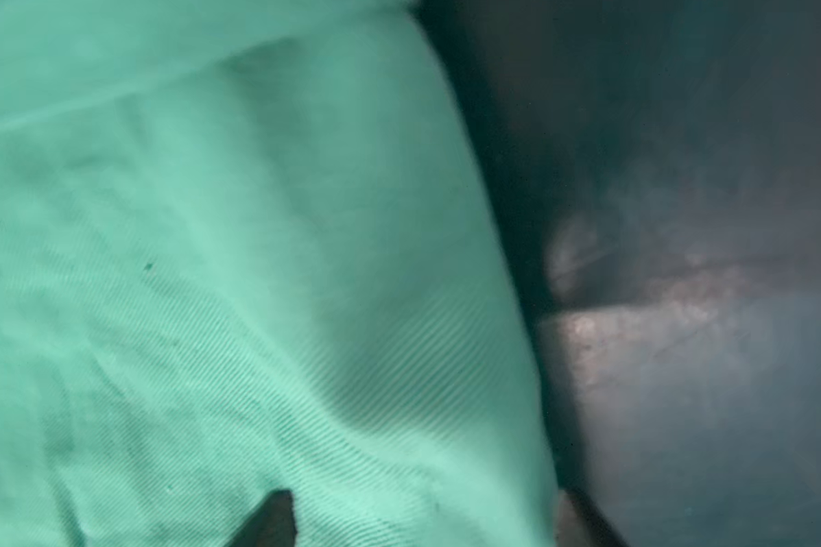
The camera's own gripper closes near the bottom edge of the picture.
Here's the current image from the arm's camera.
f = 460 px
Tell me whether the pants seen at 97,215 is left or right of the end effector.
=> left
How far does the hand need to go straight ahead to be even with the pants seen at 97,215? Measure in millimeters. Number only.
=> 50
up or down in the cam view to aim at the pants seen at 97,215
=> up
